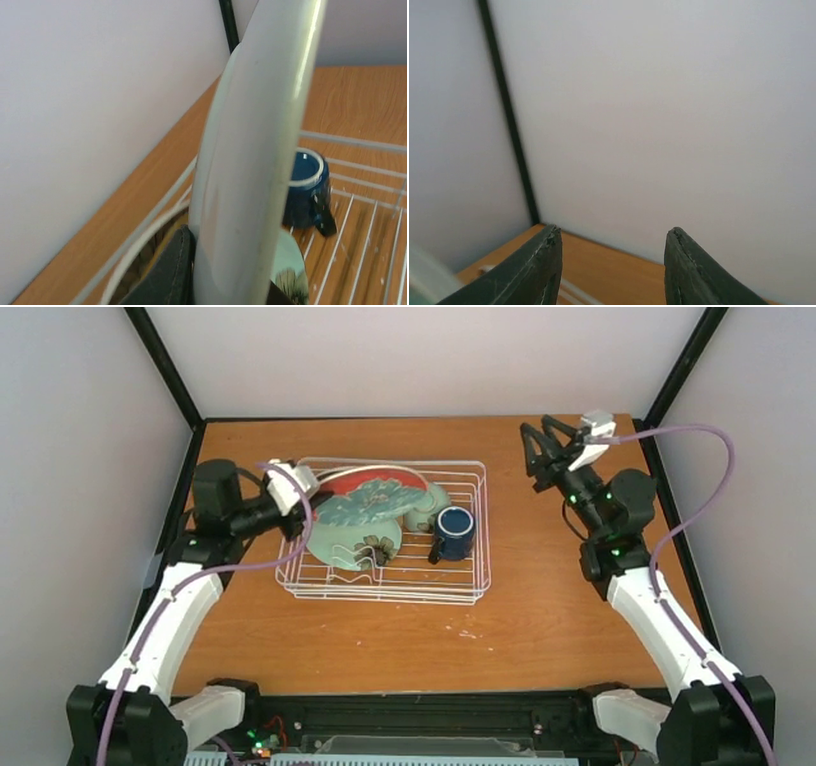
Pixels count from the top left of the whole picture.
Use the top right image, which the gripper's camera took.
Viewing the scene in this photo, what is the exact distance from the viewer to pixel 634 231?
65.0cm

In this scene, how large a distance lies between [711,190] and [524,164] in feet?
2.116

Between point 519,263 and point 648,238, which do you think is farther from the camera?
point 648,238

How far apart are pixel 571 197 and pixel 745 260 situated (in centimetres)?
49.4

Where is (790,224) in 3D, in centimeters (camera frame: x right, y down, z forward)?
(30.7, 12.7, 42.4)

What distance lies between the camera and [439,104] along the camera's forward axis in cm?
69.7

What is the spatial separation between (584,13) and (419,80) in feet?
1.577

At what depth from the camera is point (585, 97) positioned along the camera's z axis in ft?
2.054

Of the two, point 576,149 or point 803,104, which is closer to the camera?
point 803,104

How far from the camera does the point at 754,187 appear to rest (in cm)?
44.4

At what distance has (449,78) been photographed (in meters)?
0.713

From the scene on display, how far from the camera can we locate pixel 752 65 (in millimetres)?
394

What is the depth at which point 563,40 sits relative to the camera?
2.029ft

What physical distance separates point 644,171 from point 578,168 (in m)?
0.219

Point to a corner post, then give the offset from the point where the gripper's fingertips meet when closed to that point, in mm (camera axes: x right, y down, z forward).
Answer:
(504,108), offset (-362, -177, 736)

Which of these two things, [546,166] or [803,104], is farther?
[546,166]

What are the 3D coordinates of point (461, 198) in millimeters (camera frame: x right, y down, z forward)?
(-460, 144, 752)

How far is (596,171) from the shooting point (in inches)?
26.52
